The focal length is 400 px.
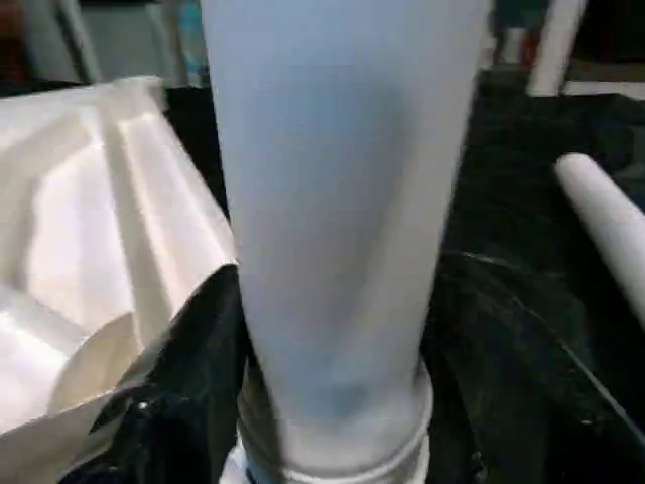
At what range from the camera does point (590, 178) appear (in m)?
0.233

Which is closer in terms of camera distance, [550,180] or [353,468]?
[353,468]

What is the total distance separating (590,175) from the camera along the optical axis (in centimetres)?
23.6

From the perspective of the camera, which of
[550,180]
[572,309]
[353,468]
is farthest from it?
[550,180]

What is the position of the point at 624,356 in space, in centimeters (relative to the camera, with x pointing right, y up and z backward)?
(12.3, -4.5, -16.2)

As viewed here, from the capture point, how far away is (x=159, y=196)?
0.269 meters

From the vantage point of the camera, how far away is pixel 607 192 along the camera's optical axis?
0.218 meters

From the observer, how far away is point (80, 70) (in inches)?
61.17

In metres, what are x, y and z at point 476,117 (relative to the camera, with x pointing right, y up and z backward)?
(0.163, 0.136, -0.423)

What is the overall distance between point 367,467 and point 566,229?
22.2 cm

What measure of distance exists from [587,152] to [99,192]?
391mm

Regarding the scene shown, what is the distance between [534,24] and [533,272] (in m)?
1.037

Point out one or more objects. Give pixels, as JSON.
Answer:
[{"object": "upright leg", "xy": [332, 232]}]

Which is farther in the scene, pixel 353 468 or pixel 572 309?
pixel 572 309

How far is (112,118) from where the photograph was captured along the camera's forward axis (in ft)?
1.278

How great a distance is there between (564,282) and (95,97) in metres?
0.481

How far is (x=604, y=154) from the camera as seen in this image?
0.337 m

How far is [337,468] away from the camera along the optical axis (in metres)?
0.073
